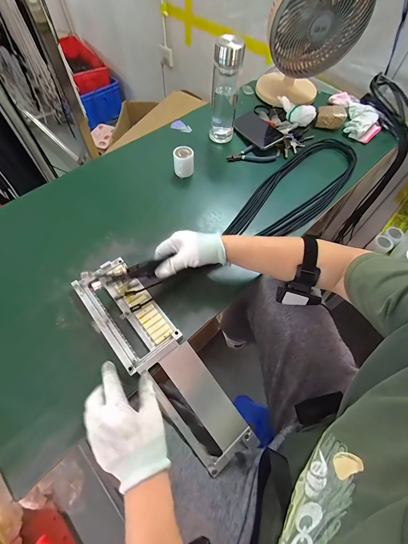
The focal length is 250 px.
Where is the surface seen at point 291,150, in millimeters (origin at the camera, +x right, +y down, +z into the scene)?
(233, -324, 672)

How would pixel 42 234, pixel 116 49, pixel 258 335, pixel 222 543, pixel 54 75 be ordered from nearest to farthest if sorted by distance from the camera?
pixel 222 543, pixel 258 335, pixel 42 234, pixel 54 75, pixel 116 49

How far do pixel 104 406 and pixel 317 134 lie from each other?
0.826m

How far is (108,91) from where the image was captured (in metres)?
1.722

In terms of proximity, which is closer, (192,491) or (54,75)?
(192,491)

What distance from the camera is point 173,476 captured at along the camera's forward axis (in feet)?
1.167

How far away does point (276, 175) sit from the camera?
61.5cm

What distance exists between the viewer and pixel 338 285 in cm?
40.8

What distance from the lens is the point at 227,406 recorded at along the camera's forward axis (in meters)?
0.410

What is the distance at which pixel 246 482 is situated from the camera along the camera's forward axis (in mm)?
391

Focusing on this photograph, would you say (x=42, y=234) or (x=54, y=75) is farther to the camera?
(x=54, y=75)

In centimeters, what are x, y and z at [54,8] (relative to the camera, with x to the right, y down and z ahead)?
(-98.8, -174.6, 167.2)

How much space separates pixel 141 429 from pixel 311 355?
312 millimetres

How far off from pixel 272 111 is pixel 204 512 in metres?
0.914

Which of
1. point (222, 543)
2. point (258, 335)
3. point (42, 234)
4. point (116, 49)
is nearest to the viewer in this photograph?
point (222, 543)

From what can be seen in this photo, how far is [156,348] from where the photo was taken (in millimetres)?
409

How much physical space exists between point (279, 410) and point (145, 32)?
71.34 inches

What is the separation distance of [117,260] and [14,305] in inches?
11.26

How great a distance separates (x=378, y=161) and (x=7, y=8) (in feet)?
3.818

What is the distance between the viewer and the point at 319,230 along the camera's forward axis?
1.078m

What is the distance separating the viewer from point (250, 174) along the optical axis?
2.144ft

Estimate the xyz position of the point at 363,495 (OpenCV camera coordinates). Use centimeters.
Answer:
(13.9, 19.5, 21.8)
